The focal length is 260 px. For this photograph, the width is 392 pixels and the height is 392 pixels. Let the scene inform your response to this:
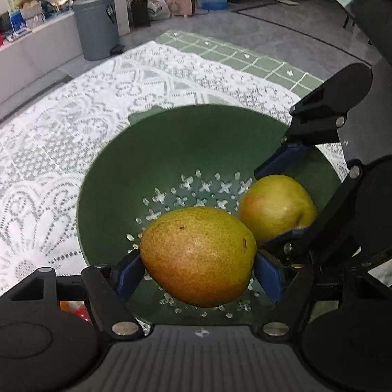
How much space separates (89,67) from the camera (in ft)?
4.17

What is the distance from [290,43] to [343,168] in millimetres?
1668

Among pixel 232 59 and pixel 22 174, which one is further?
pixel 232 59

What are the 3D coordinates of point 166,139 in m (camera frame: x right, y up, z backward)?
(-0.027, 0.053, -0.236)

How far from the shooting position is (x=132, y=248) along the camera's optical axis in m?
0.23

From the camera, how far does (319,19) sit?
2022 millimetres

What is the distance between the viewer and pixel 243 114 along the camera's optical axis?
225 mm

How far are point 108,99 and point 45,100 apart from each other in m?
0.13

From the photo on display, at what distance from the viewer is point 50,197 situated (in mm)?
267

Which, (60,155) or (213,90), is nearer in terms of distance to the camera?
(60,155)

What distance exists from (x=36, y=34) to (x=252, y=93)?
56.78 inches

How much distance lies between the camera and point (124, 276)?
4.22 inches

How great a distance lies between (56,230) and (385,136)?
11.51 inches

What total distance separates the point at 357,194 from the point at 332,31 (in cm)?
260.1

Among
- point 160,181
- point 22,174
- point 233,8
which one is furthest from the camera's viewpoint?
point 233,8

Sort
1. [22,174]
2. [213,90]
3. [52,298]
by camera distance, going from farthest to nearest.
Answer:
[213,90] → [22,174] → [52,298]

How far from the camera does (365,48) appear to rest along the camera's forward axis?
1.67m

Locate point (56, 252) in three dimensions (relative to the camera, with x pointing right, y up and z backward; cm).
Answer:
(-14.2, -5.7, -23.0)

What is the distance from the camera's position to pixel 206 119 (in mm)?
232

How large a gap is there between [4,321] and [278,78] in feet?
1.57

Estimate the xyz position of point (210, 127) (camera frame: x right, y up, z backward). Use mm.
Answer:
(14, 65, -238)

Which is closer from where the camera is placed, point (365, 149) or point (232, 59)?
point (365, 149)

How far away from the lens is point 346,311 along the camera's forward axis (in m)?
0.06
